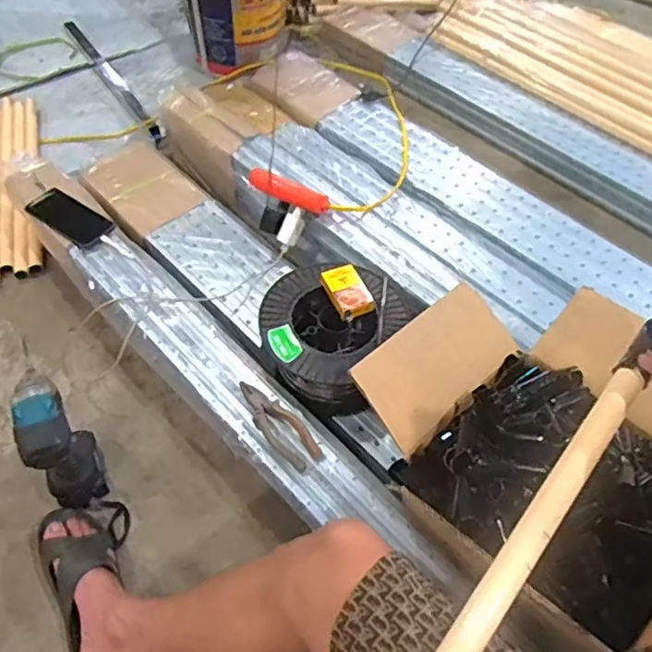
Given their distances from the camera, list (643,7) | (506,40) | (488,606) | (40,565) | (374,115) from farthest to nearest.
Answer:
(643,7), (506,40), (374,115), (40,565), (488,606)

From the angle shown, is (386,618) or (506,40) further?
(506,40)

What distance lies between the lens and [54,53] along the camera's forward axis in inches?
63.55

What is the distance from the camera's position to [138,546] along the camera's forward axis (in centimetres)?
91.5

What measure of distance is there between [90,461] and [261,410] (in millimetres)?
290

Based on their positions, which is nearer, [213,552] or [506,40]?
[213,552]

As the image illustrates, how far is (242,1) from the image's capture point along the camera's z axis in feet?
4.771

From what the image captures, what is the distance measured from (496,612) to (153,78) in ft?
5.145

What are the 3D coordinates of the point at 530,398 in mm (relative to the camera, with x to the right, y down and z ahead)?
(285, 101, 837)

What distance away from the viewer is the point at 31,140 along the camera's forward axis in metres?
1.401

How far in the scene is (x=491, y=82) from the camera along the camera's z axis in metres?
1.551

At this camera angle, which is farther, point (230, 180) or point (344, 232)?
point (230, 180)

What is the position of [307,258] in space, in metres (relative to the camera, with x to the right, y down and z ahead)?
(-0.039, -0.139, 1.228)

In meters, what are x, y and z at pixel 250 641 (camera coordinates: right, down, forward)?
(-0.076, 0.319, 0.608)

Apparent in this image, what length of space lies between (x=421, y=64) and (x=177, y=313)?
3.265 feet

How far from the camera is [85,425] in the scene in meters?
1.035

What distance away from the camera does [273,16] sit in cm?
151.2

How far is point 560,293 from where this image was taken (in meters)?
1.150

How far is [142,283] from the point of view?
3.356 feet

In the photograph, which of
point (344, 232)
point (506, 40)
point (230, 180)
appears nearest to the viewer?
point (344, 232)

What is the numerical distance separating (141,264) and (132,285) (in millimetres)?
54

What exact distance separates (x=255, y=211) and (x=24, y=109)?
2.131 ft

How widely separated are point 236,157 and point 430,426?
70.4cm
